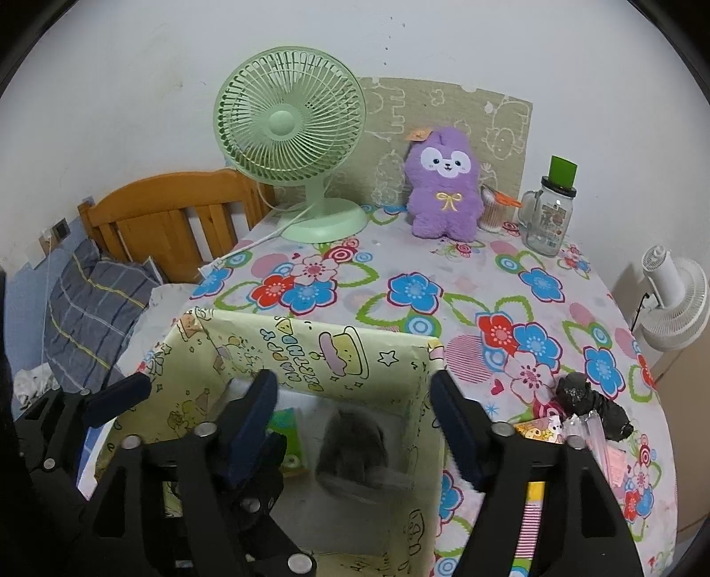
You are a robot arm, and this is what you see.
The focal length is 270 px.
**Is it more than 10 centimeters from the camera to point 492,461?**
Nope.

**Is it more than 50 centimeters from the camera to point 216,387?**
Nope.

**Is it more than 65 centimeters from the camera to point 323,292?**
Nope.

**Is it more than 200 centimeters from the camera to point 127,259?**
Nope.

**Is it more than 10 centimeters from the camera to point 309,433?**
Yep.

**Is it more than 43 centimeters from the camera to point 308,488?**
Nope.

